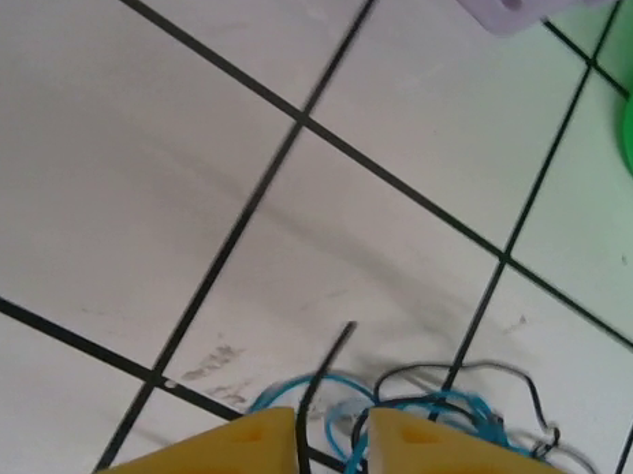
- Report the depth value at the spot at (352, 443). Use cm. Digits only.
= 19.2
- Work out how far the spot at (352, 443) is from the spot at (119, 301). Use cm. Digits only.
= 9.4
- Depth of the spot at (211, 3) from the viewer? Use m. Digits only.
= 0.182
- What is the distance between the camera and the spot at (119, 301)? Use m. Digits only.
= 0.168
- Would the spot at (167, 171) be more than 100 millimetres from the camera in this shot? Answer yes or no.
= Yes
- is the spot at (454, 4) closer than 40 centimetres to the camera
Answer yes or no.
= Yes
